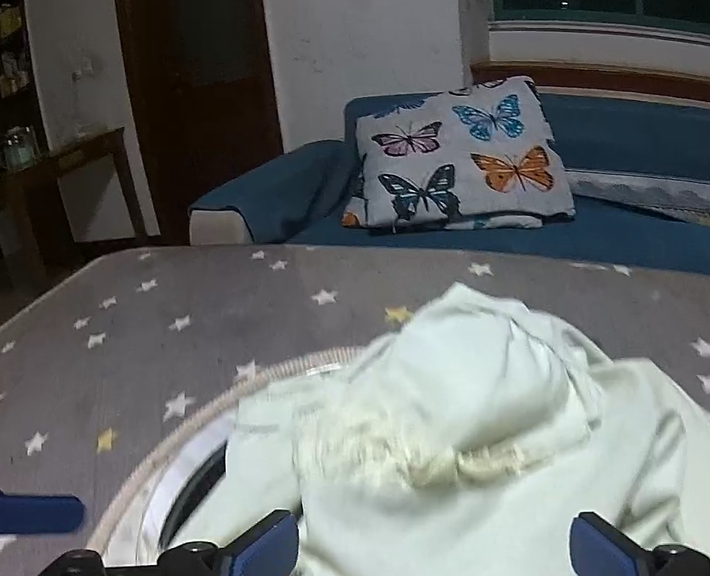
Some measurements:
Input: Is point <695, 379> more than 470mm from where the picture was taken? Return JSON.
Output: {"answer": false}
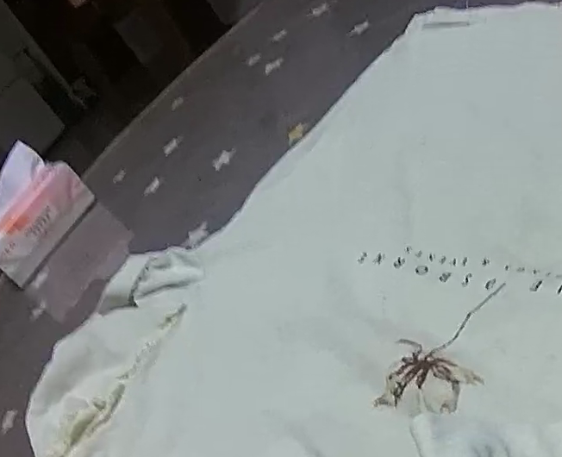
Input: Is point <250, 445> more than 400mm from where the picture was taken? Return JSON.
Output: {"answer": false}
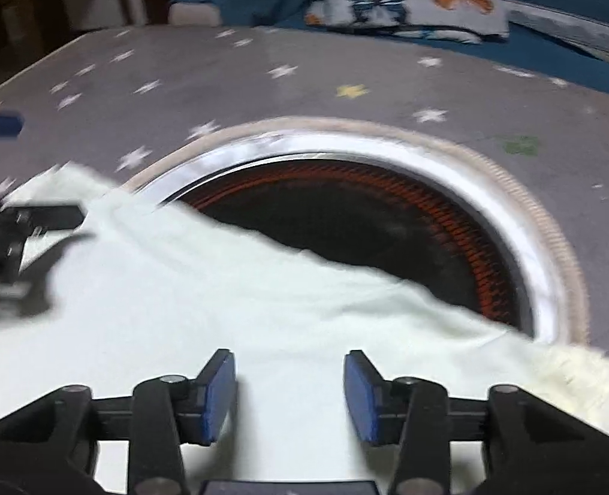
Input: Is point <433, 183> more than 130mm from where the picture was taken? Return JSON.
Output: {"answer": true}
